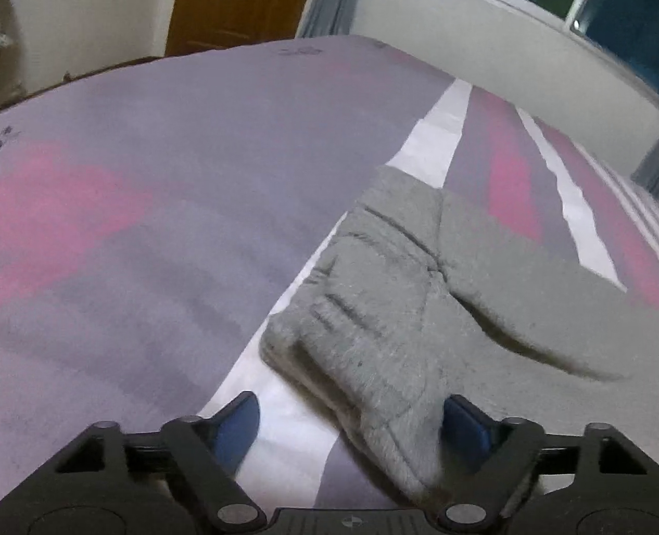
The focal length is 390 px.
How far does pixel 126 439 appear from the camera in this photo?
7.9 cm

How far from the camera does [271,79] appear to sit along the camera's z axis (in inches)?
16.04

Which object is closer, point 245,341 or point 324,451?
point 324,451

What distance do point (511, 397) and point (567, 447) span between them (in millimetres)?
71

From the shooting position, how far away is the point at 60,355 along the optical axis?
11.0cm

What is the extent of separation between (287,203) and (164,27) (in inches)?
93.62

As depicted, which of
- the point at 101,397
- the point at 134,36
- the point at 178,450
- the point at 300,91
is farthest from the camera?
the point at 134,36

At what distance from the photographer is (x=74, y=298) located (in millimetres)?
128

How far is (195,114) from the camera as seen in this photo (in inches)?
11.06

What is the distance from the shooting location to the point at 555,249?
28.7 centimetres

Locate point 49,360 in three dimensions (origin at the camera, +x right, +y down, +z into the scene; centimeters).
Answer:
(-9.8, 2.9, 10.6)

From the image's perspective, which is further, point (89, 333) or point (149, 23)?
point (149, 23)

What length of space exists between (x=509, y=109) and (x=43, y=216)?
106.5cm

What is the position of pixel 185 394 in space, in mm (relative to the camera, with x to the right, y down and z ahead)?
(-48, 41, 117)

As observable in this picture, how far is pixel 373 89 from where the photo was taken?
50.1 cm

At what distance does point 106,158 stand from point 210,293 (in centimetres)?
13.0

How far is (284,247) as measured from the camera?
18.6 centimetres
